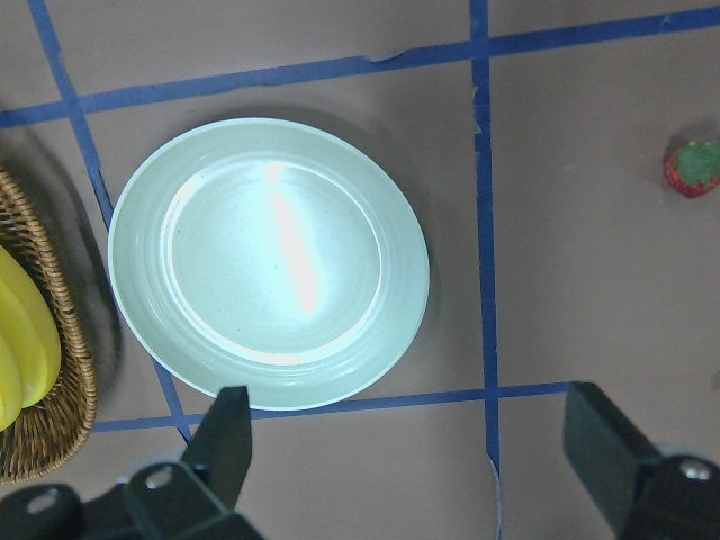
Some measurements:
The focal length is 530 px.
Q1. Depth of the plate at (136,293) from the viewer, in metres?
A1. Its depth is about 0.337 m.

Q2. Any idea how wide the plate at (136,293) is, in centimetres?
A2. Roughly 19.5 cm.

